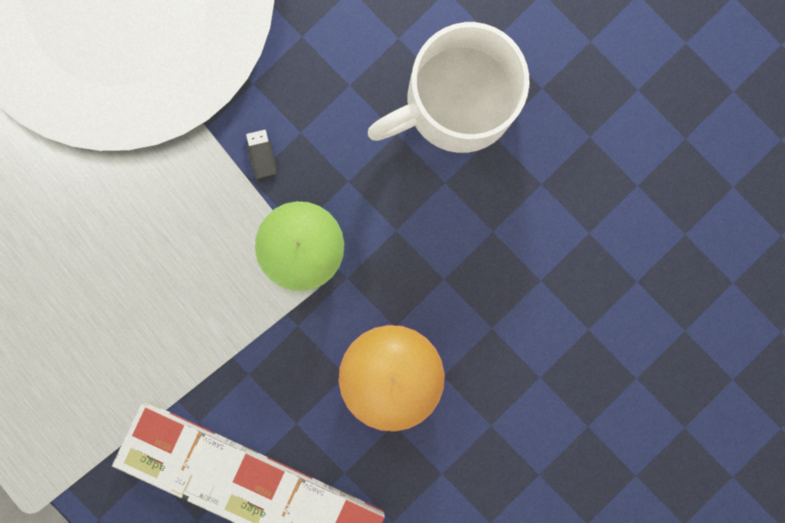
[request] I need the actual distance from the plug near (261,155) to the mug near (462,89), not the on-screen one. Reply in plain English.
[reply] The plug near (261,155) and the mug near (462,89) sit about 15.4 centimeters from each other.
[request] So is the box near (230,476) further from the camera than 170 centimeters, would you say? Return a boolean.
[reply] false
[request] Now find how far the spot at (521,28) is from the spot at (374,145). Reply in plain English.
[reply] Going straight from the spot at (374,145) to the spot at (521,28) covers 13.9 centimeters.
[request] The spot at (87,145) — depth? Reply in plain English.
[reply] The distance between the lens and the spot at (87,145) is 111.7 centimeters.
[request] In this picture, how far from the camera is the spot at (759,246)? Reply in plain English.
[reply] The spot at (759,246) appears at a camera distance of 115.0 centimeters.
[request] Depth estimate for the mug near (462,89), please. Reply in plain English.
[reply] The camera is separated from the mug near (462,89) by 114.5 centimeters.
